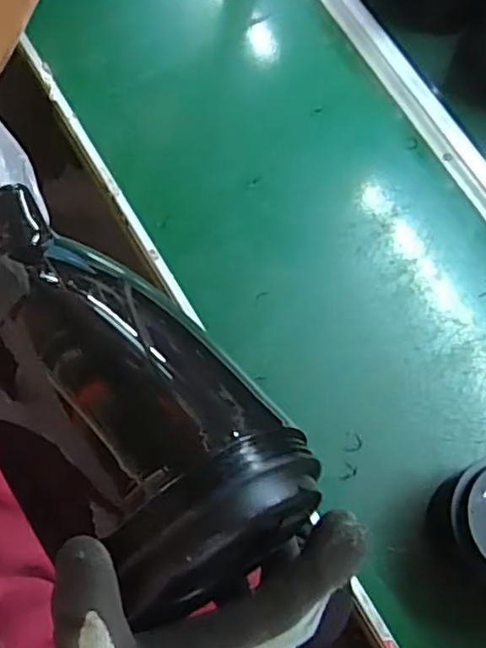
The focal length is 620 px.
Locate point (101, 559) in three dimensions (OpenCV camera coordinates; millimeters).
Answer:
(-51, 85, 210)

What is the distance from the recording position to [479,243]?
732 mm

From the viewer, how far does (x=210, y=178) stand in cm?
72.3

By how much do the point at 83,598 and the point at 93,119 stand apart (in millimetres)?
627

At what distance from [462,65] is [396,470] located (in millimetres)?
497

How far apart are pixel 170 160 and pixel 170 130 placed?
0.134 ft

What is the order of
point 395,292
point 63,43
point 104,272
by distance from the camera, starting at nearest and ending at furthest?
point 104,272 → point 395,292 → point 63,43

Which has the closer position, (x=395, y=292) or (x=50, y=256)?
(x=50, y=256)

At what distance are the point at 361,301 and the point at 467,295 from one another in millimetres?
113

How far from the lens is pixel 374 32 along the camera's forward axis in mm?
843

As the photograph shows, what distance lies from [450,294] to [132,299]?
46.8 cm

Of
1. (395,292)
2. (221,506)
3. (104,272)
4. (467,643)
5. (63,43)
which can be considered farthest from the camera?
(63,43)

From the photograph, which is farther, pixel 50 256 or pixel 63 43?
pixel 63 43

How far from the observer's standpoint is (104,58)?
769 mm

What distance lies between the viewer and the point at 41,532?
0.27 metres

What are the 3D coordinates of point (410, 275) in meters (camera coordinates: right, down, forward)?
(0.172, -0.046, 0.703)

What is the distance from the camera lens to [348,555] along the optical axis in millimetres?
260

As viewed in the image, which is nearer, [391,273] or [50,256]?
[50,256]

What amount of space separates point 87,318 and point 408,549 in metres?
0.43

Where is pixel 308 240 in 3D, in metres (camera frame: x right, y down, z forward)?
(0.066, -0.084, 0.705)

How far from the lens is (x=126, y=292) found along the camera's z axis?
1.062ft

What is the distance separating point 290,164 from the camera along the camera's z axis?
0.74 meters

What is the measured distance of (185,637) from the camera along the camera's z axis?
24.8cm
